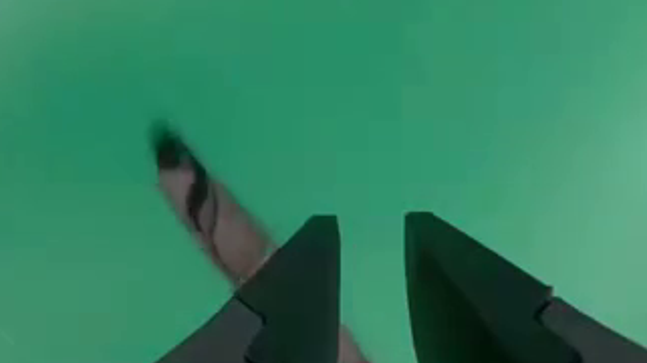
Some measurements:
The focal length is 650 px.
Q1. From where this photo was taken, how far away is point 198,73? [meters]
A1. The camera is 0.213 meters from point 198,73.

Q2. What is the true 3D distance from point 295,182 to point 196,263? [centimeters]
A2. Just about 4.4 centimeters.

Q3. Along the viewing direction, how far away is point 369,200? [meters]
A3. Maybe 0.249 meters.

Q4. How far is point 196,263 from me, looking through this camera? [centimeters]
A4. I'd say 22.7 centimeters.

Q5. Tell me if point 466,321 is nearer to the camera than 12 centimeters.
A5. yes

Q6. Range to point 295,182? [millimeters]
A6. It's 235 millimeters away.

